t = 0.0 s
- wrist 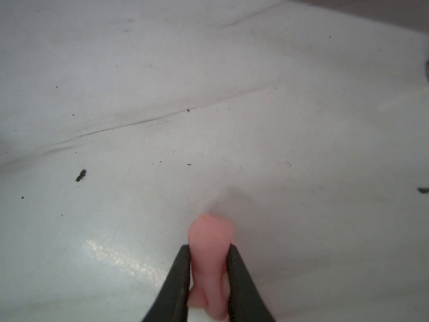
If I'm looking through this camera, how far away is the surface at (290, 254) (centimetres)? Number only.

11.1

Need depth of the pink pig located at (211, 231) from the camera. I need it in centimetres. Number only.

9.3

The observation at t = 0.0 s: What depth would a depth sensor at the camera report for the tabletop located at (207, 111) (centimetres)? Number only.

11.9

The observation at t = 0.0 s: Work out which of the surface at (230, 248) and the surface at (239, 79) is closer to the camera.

surface at (230, 248)

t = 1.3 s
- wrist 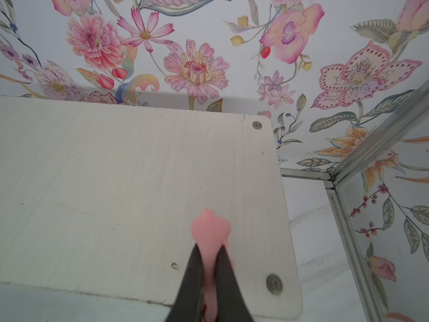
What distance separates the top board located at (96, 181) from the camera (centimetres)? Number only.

18.1

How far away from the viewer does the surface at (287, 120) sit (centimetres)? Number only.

50.0

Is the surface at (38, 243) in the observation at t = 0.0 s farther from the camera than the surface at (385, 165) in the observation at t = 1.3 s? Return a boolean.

False

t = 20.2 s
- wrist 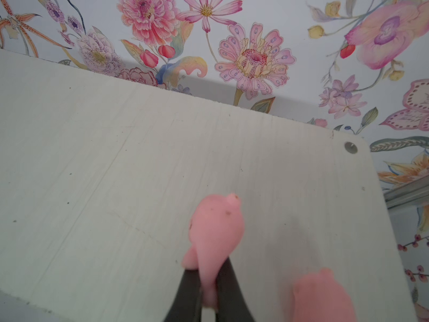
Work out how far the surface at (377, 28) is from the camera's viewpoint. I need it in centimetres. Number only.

26.9

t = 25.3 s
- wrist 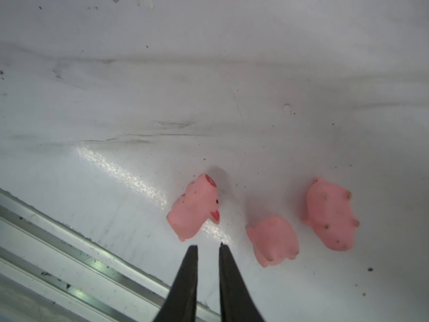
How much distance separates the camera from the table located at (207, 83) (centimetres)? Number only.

14.4

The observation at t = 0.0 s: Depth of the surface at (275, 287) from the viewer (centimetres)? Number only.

11.0

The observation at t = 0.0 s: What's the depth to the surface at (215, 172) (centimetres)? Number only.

11.6

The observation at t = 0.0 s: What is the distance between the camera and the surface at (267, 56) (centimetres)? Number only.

12.1

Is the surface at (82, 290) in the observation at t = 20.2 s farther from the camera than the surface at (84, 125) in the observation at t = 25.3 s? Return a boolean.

False

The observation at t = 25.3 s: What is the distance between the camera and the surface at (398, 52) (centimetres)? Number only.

15.6

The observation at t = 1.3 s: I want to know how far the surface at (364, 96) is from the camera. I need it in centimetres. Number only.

41.5

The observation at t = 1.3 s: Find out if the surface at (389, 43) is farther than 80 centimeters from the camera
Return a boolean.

False

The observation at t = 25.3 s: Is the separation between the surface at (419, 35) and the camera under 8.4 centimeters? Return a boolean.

False

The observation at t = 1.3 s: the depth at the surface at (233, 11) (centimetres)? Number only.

30.9

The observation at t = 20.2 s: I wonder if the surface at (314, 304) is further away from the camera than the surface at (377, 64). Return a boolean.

False

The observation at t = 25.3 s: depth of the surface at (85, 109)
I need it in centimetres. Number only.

13.7

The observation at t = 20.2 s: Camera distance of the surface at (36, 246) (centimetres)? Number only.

12.1

